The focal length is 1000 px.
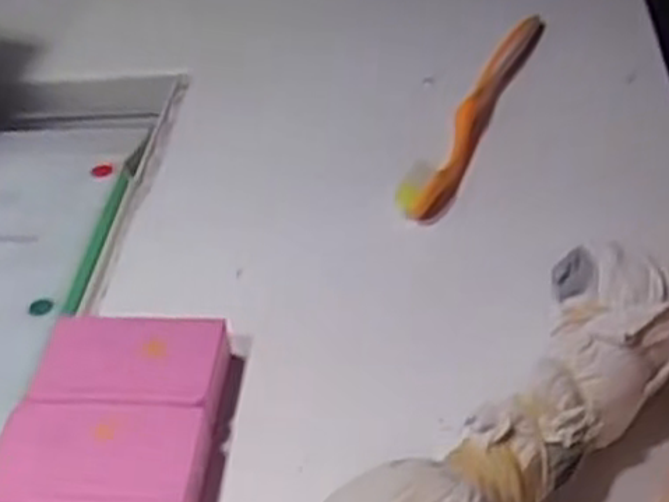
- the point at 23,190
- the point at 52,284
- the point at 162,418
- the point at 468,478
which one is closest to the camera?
the point at 468,478

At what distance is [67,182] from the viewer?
0.48 m

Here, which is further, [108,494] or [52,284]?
[52,284]

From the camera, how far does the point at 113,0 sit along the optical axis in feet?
2.81

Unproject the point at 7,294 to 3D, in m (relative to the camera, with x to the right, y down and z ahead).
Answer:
(-0.137, 0.018, 0.412)

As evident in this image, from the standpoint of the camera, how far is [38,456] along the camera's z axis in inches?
13.03

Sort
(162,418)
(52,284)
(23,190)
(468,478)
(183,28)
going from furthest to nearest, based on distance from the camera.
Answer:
1. (183,28)
2. (23,190)
3. (52,284)
4. (162,418)
5. (468,478)

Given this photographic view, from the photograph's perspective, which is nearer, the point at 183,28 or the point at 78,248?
the point at 78,248

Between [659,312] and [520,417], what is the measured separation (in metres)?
0.06

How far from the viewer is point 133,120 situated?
55.0cm

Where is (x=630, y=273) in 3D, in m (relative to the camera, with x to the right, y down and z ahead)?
(0.099, 0.008, 0.337)

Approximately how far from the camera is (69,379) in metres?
0.35

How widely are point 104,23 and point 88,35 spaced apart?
24mm

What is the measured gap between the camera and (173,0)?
87.2 cm

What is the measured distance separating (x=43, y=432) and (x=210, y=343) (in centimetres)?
6.8

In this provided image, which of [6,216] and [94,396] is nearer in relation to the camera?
[94,396]

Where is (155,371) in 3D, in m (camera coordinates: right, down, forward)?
(-0.064, 0.043, 0.355)

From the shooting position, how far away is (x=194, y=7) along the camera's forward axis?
2.900ft

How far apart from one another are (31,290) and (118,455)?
0.375 ft

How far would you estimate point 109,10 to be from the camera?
871 millimetres

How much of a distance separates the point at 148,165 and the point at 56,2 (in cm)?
41.6

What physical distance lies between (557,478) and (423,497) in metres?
0.05

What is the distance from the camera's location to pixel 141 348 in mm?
363
